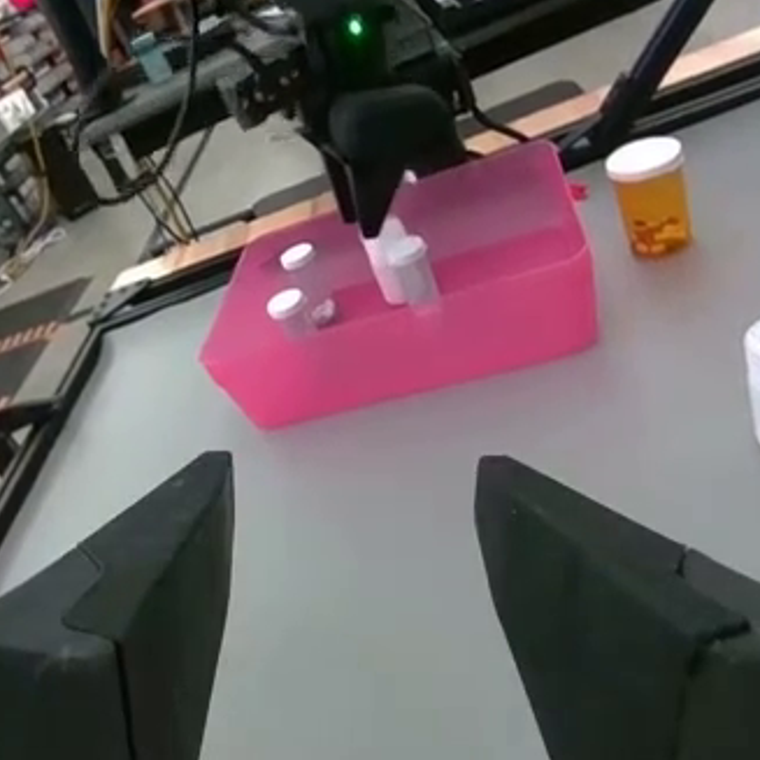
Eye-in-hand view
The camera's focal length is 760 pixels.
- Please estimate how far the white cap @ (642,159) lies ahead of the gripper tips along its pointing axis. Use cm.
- 38.7cm.
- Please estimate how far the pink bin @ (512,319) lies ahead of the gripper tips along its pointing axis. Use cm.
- 32.2cm.
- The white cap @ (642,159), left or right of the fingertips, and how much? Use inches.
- Right 8.2in.
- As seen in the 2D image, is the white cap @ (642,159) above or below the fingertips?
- Above.
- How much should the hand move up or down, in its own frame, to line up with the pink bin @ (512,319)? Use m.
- Down 0.075m.
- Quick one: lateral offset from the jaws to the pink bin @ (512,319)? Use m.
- Right 0.118m.
